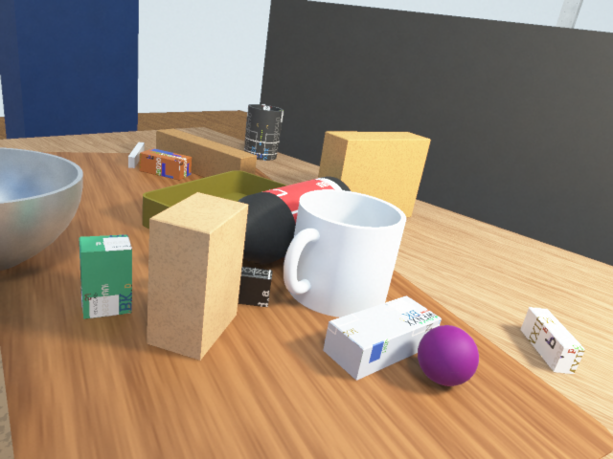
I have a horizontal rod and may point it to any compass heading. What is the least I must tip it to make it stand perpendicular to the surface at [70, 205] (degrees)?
11
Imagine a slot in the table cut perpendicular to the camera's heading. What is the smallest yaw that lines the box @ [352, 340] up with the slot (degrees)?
38
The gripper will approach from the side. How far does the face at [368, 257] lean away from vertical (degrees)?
0
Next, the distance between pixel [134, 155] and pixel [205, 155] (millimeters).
102
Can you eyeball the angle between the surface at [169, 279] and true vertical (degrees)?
0
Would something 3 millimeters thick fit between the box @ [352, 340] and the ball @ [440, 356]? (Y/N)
Y
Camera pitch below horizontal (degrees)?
22
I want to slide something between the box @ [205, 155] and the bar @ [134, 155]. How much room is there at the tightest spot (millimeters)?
21
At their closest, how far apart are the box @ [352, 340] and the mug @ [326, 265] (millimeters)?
19
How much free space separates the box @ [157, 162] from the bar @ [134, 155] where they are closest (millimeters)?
13
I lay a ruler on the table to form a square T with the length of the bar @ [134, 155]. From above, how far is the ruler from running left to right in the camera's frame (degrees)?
13
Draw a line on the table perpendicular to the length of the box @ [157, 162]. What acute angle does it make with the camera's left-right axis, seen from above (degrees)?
79
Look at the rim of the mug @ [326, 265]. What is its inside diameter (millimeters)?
82
